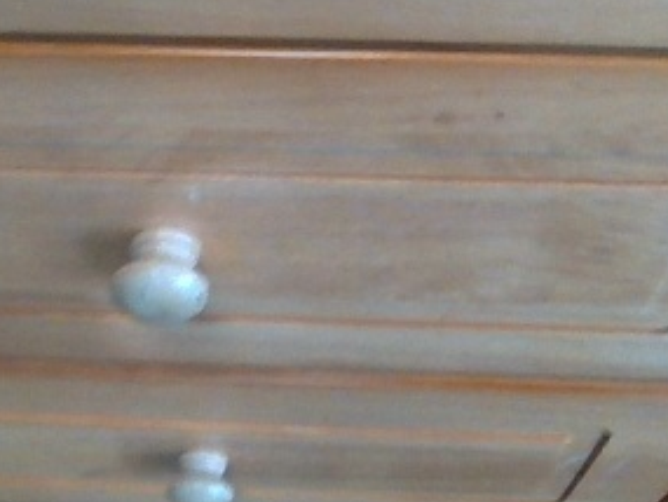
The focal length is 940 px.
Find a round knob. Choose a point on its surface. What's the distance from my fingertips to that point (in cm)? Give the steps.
Where the fingertips would meet: at (330, 364), depth ~ 10.0 cm
Round knob: at (158, 289), depth ~ 23.1 cm
Forward = object depth - fingertip depth = 23.1 - 10.0 = 13.1 cm
Right of the fingertips ~ -3.2 cm
Down from the fingertips ~ 1.1 cm
Total distance = sqrt(forward**2 + right**2 + down**2) = sqrt(13.1**2 + (-3.2)**2 + 1.1**2) = 13.5 cm
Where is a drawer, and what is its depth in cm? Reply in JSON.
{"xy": [507, 453], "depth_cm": 34.3}
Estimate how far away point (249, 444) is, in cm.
34.9
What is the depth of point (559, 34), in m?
0.179
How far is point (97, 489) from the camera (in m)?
0.399
